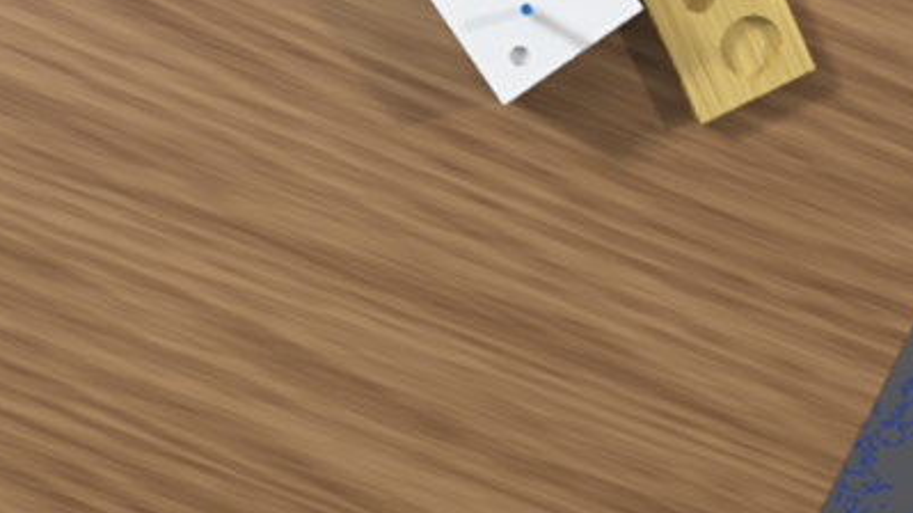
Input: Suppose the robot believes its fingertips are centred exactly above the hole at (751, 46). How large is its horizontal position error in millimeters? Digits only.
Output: 117
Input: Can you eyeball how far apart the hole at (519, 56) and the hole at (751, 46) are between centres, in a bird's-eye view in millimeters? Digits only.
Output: 94
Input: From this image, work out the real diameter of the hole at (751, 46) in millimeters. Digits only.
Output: 25
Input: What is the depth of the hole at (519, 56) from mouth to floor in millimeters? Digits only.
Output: 4
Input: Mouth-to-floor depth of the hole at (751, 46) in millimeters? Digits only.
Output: 5
